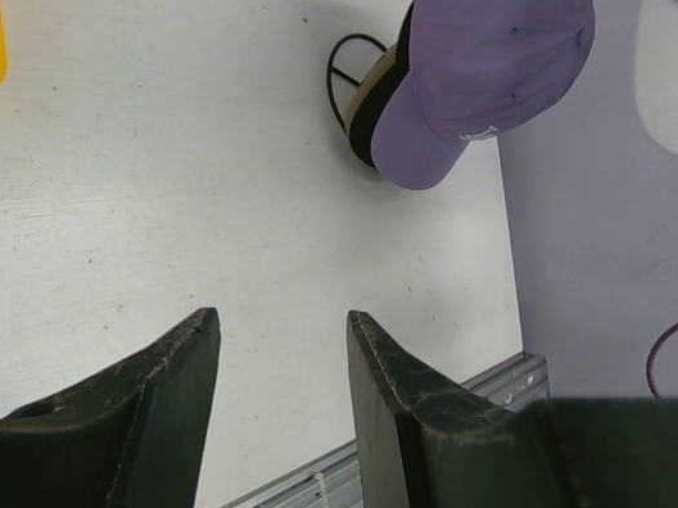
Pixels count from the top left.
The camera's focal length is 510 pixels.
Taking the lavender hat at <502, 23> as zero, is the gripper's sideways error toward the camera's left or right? left
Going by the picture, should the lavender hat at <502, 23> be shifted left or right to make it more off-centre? right
